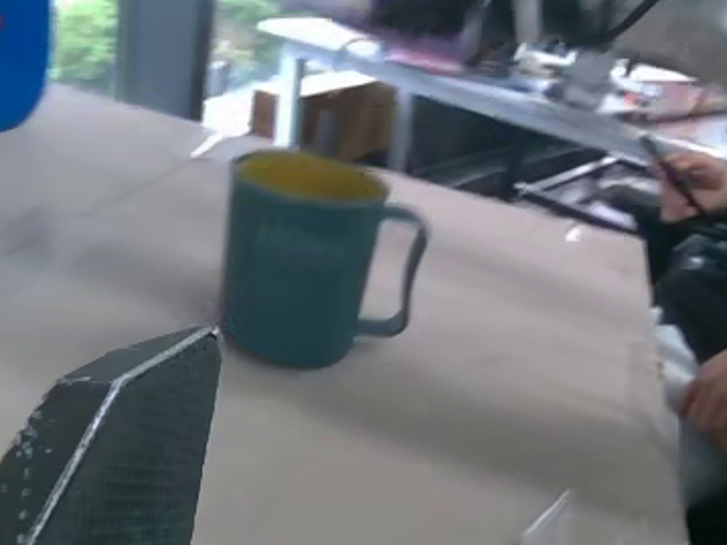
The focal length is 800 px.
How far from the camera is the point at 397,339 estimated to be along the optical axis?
459mm

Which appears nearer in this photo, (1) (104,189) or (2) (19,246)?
(2) (19,246)

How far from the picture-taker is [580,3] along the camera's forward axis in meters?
0.415

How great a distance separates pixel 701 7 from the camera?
0.375m

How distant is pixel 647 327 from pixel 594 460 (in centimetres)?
17.7

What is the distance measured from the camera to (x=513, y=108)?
4.497ft

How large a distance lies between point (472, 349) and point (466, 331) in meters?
0.022

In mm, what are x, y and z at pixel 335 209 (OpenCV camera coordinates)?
(-12, -29, 378)

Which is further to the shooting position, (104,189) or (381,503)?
(104,189)

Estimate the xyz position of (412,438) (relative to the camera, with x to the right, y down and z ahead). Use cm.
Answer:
(2.3, 7.8, 37.4)

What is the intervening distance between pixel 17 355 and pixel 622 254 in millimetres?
482

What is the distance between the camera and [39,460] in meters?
0.066

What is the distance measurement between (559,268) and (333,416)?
0.295 metres

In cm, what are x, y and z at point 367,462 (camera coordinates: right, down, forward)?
(0.2, 8.4, 35.3)

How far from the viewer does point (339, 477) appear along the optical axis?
34.1 cm

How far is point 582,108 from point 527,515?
1212 mm

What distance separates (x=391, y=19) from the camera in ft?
1.489

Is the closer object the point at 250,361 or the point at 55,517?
the point at 55,517

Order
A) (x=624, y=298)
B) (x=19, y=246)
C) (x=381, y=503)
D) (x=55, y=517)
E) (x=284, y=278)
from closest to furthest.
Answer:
(x=55, y=517)
(x=381, y=503)
(x=284, y=278)
(x=19, y=246)
(x=624, y=298)

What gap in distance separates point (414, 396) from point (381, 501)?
87 mm

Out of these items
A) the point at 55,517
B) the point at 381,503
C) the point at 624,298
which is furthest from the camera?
the point at 624,298

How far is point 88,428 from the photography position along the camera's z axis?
0.224 feet

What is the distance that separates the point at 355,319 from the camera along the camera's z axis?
42.5 cm
